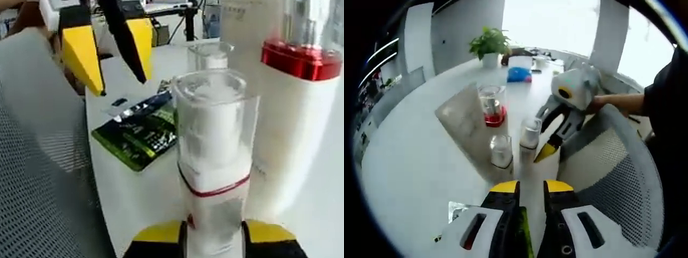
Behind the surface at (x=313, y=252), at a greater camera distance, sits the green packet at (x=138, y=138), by 143 millimeters.
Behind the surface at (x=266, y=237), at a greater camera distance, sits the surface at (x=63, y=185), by 117 millimeters.
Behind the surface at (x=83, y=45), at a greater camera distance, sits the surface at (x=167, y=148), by 111 millimeters.
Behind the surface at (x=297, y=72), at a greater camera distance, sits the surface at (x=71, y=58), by 37 millimeters.
